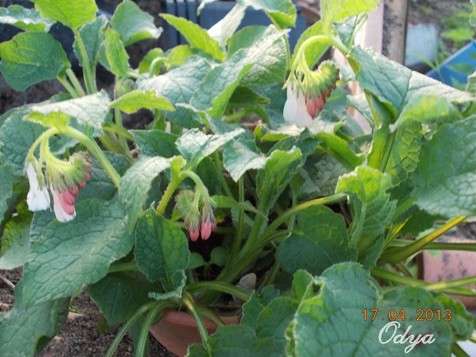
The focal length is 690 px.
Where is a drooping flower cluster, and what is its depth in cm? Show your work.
Pixel: (58, 183)
Edges: (30, 210), (88, 153)
Apparent size = √((88 − 30)² + (210 − 153)²) = 81 px
Physical size ≈ 5.4 cm
Distance = focal length × physical size ÷ apparent size = 690 × 5.4 ÷ 81 = 46.0 cm
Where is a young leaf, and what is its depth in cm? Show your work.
Pixel: (75, 251)
Edges: (24, 296), (124, 210)
Apparent size = √((124 − 24)² + (296 − 210)²) = 132 px
Physical size ≈ 8.8 cm
Distance = focal length × physical size ÷ apparent size = 690 × 8.8 ÷ 132 = 46.0 cm
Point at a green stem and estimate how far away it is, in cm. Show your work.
Pixel: (419, 243)
Edges: (387, 260), (466, 217)
Apparent size = √((466 − 387)² + (260 − 217)²) = 90 px
Physical size ≈ 7.1 cm
Distance = focal length × physical size ÷ apparent size = 690 × 7.1 ÷ 90 = 54.4 cm
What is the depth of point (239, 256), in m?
0.56
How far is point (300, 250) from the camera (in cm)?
50.4
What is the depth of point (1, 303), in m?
0.63
